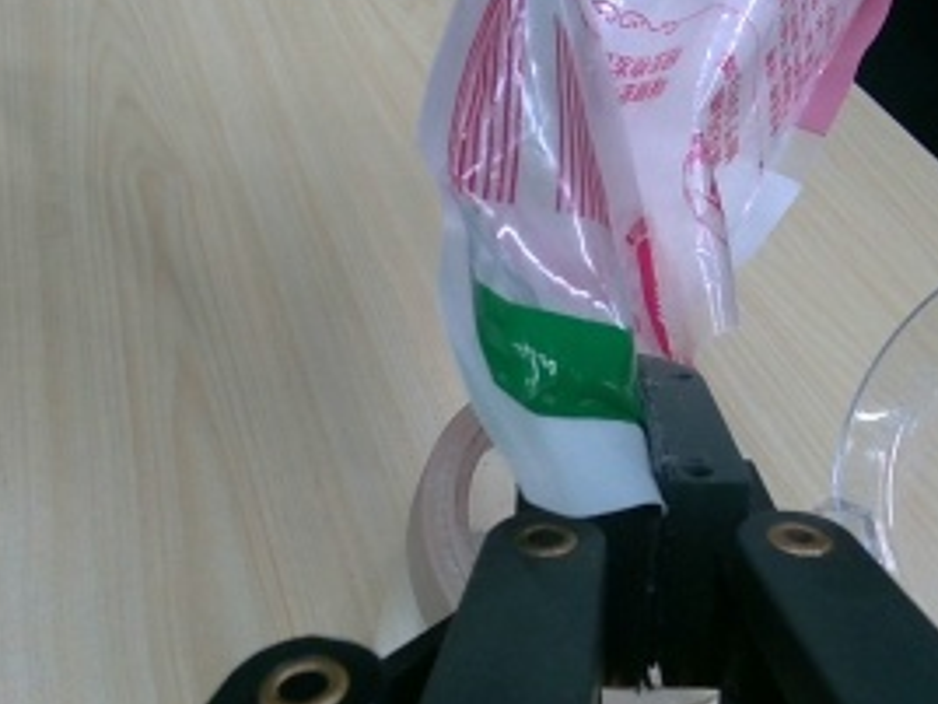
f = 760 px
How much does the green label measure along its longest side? Roughly 0.020 meters
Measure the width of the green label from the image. Roughly 0.012 meters
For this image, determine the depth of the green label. Roughly 0.093 meters
